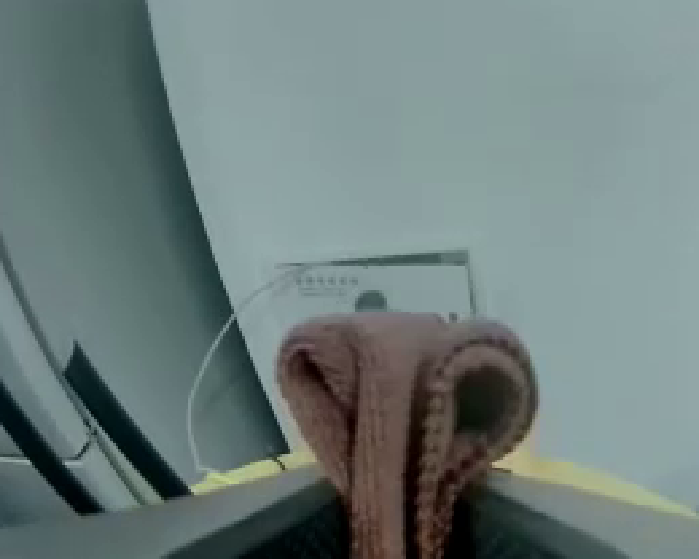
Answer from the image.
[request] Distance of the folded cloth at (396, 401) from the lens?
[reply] 8.5cm
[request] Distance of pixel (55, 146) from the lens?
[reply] 48.8cm
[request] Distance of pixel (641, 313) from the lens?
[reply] 46.9cm
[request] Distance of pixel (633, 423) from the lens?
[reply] 54.4cm
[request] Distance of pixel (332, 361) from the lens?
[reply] 9.0cm
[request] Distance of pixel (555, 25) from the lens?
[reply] 36.3cm
